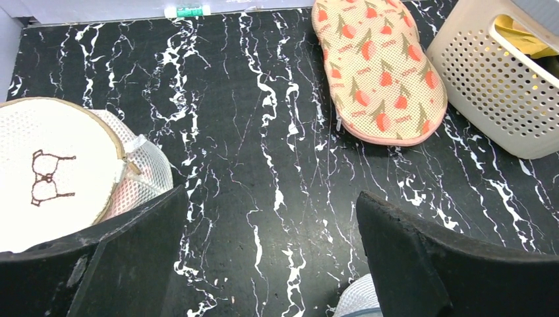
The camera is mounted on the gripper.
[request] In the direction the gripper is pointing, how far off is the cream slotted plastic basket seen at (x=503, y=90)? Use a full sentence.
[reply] Measured along the approach axis, the fingertips are short of the cream slotted plastic basket seen at (x=503, y=90) by 8.9 inches.
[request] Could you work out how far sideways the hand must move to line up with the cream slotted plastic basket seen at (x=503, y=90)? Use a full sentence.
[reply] The left-right offset of the cream slotted plastic basket seen at (x=503, y=90) with respect to the end effector is 11.8 inches to the right.
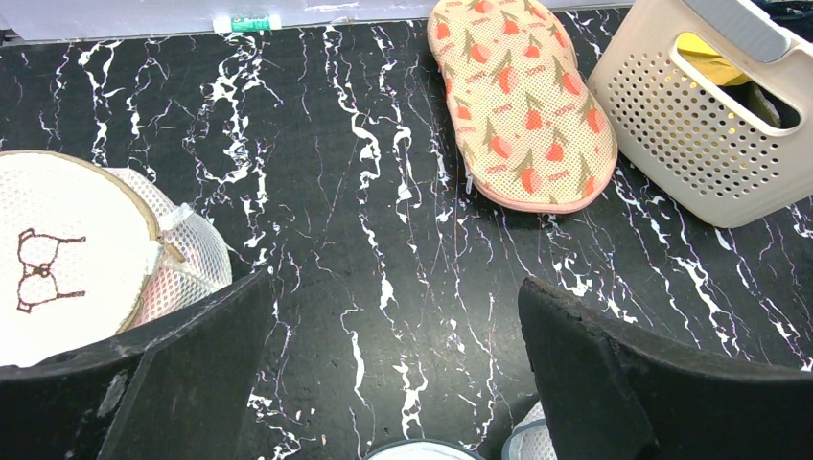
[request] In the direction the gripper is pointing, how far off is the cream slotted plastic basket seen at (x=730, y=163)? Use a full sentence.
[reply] Measured along the approach axis, the fingertips are short of the cream slotted plastic basket seen at (x=730, y=163) by 8.4 inches.
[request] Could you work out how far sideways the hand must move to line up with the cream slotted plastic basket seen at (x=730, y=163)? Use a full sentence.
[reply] The left-right offset of the cream slotted plastic basket seen at (x=730, y=163) with respect to the end effector is 12.0 inches to the right.
